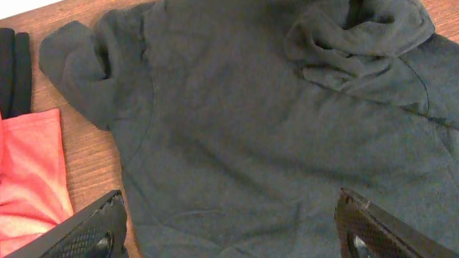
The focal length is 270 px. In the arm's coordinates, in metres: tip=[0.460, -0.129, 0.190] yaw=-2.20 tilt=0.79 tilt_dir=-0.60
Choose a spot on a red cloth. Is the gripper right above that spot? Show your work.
Red cloth: at (17, 199)
Where the gripper would land: (235, 203)
Offset right in the image: about -0.218 m
Offset up in the image: about 0.000 m
Image right, in the arm's axes = (cos(yaw), sin(yaw)) = (cos(-2.20), sin(-2.20)) = (-0.589, -0.808)
Image up, in the arm's axes = (-sin(yaw), cos(yaw)) = (0.808, -0.589)
Move = offset right * image right + offset up * image up = -0.218 * (-0.589, -0.808) + 0.000 * (0.808, -0.589) = (0.128, 0.176) m
Goal = tip + move = (0.460, -0.129) + (0.128, 0.176) = (0.588, 0.047) m
Distance to move = sqrt(0.128^2 + 0.176^2) = 0.218 m
Lined up (within 0.02 m)? 0.218 >= 0.02, so no
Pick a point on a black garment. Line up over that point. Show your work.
Black garment: at (2, 47)
Where the gripper would land: (235, 203)
Offset right in the image: about -0.281 m
Offset up in the image: about 0.172 m
Image right, in the arm's axes = (cos(yaw), sin(yaw)) = (cos(-2.20), sin(-2.20)) = (-0.589, -0.808)
Image up, in the arm's axes = (-sin(yaw), cos(yaw)) = (0.808, -0.589)
Move = offset right * image right + offset up * image up = -0.281 * (-0.589, -0.808) + 0.172 * (0.808, -0.589) = (0.304, 0.126) m
Goal = tip + move = (0.460, -0.129) + (0.304, 0.126) = (0.764, -0.003) m
Distance to move = sqrt(0.304^2 + 0.126^2) = 0.329 m
Lined up to begin with (within 0.02 m)? 0.329 >= 0.02, so no
